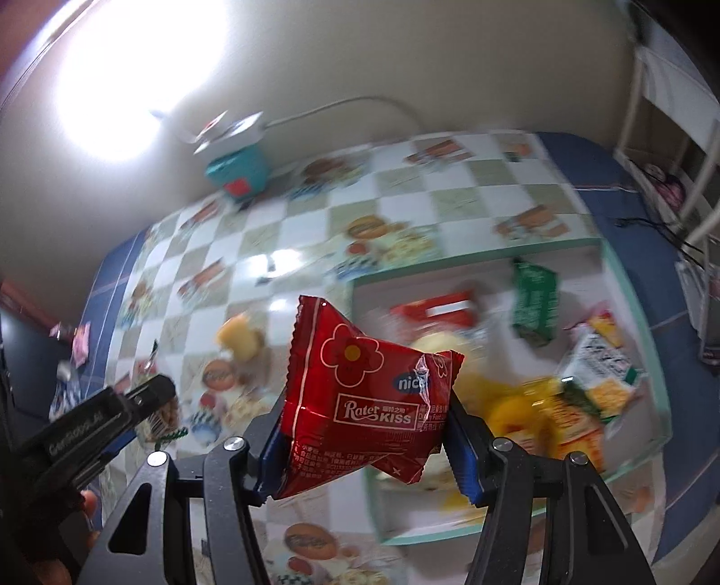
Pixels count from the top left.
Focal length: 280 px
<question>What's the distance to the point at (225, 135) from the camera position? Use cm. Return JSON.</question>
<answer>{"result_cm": 30.3}</answer>
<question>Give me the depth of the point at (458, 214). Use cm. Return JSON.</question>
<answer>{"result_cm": 29.9}</answer>
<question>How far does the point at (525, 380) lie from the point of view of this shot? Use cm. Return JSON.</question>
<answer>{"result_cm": 20.8}</answer>
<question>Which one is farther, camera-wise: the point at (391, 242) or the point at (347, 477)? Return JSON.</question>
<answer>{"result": "point at (391, 242)"}</answer>
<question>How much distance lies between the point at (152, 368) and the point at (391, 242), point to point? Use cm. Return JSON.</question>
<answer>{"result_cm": 36.7}</answer>
